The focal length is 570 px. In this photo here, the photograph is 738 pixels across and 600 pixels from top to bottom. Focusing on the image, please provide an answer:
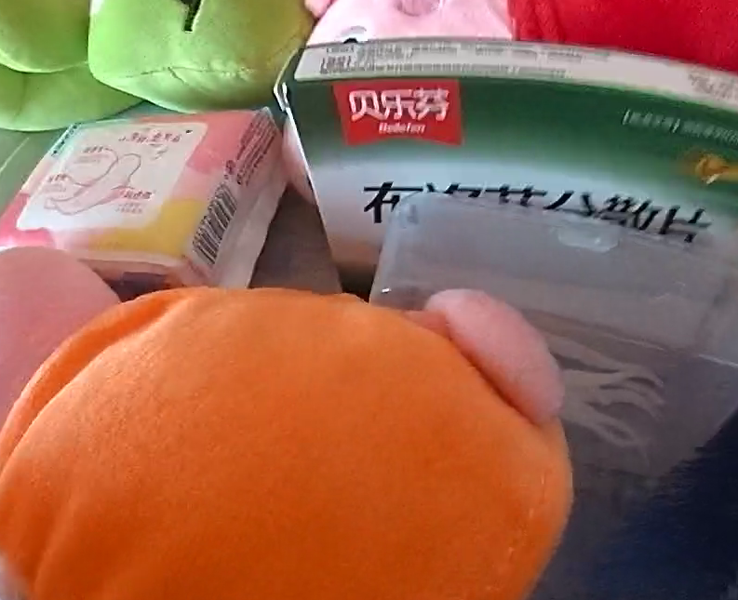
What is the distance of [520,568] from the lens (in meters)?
0.068

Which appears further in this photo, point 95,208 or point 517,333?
point 95,208

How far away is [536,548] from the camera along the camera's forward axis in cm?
7.0

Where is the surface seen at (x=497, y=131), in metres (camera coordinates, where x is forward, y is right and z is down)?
(0.109, 0.026, -0.034)

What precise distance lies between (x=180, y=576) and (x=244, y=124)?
143 mm

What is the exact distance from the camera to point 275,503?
73 millimetres

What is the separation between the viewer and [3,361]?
10.8 centimetres

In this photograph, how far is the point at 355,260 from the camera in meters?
0.149

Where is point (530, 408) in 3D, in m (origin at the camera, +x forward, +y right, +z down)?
(0.084, 0.025, 0.016)

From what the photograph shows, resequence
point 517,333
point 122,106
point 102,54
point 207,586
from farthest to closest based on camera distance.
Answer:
point 122,106 > point 102,54 > point 517,333 > point 207,586

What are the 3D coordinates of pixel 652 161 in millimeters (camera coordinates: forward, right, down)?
(104, 57, -30)

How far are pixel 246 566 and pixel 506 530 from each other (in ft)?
0.117

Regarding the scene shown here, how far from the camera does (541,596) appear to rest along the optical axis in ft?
0.411

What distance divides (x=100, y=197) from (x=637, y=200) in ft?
0.479

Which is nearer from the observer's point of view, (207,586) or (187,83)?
(207,586)

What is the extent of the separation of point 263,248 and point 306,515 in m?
0.130

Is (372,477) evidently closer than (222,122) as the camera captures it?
Yes

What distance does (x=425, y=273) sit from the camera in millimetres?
122

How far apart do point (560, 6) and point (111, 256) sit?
0.141 meters

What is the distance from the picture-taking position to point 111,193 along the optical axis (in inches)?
6.39

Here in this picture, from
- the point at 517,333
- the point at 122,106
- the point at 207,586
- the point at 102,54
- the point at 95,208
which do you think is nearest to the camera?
the point at 207,586

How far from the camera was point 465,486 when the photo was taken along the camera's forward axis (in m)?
0.073
